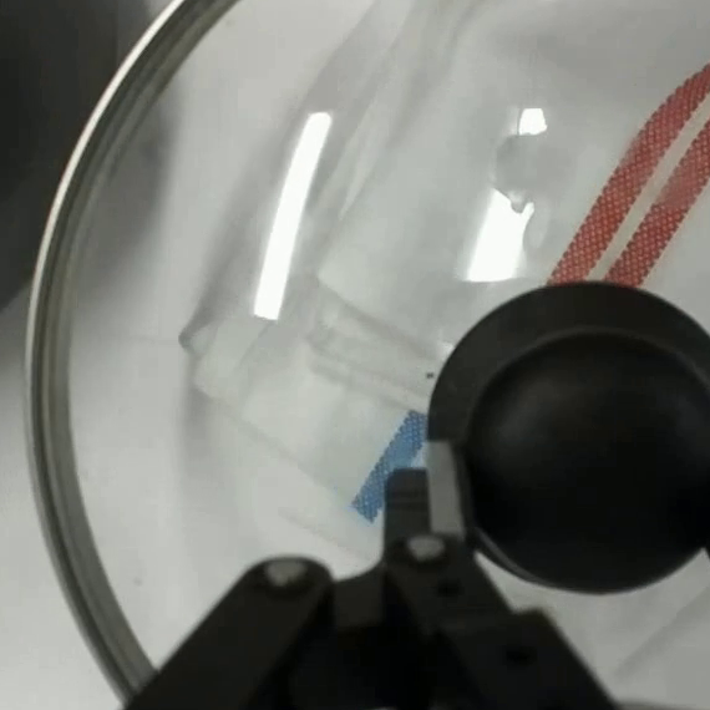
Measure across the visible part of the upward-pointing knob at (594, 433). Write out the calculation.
Physical size ≈ 5.7 cm
Opposite edges: (528, 293), (663, 577)
Size in pixels = √((663 - 528)² + (577 - 293)²) = 314 px
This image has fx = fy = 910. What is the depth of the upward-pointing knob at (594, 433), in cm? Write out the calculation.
Distance = focal length · physical size / size in pixels = 910 · 5.7 / 314 = 16.5 cm
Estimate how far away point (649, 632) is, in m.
0.32
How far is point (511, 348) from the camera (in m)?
0.17
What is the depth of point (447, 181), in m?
0.25
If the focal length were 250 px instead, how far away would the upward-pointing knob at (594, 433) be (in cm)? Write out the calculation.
Distance = focal length · physical size / size in pixels = 250 · 5.7 / 314 = 4.5 cm
